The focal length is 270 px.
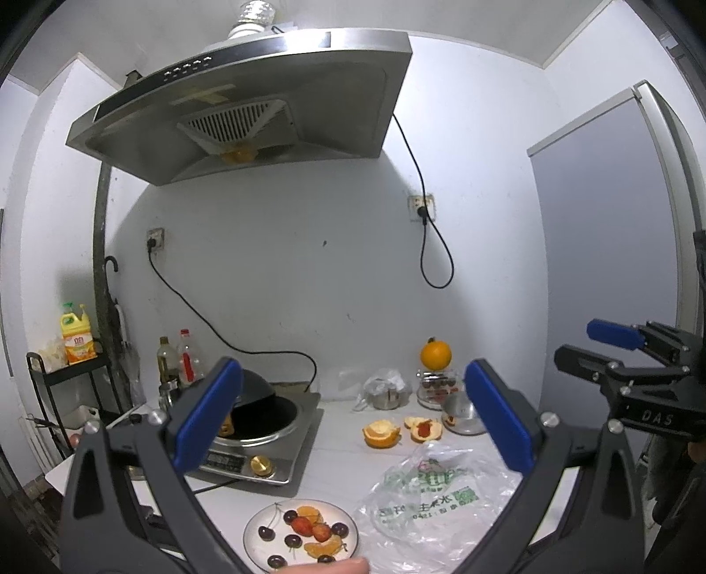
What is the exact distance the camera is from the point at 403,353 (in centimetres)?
88.6

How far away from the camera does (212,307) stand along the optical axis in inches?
34.05

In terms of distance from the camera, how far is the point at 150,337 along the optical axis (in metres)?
0.856

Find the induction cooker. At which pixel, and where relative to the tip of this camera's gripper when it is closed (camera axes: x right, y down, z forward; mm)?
[265, 459], offset (-162, 296, 286)

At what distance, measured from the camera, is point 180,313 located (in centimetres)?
86.1

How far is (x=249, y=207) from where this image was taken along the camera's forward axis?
0.863 metres

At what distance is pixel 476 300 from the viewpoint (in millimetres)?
890

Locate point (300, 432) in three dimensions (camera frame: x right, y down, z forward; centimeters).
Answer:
(-11.6, 33.9, 55.1)

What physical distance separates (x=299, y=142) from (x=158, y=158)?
0.499 metres

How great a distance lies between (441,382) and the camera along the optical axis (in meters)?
0.752

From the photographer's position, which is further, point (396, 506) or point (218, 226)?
point (218, 226)

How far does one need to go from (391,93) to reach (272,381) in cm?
92.7

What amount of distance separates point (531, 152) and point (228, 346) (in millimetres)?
1221

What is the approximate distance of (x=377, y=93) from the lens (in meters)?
0.495

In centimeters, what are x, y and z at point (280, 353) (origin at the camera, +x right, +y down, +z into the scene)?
(-23.7, 23.2, 87.1)

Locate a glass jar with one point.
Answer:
(435, 391)

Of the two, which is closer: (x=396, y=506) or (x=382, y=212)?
(x=396, y=506)

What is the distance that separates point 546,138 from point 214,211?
1.129 metres

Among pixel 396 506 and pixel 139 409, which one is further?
pixel 139 409
